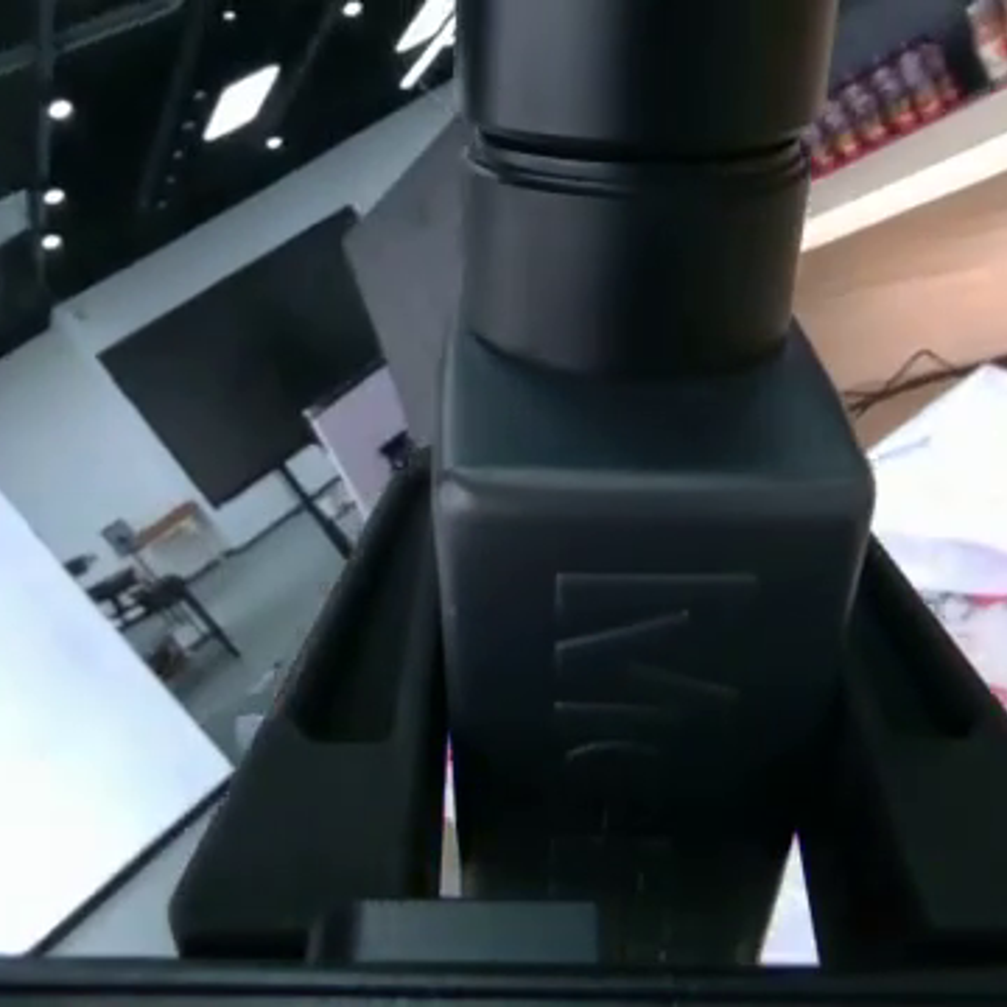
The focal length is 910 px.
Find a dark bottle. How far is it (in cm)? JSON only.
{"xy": [658, 476], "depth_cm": 7.2}
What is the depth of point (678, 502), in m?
0.07
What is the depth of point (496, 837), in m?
0.09
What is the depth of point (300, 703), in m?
0.08
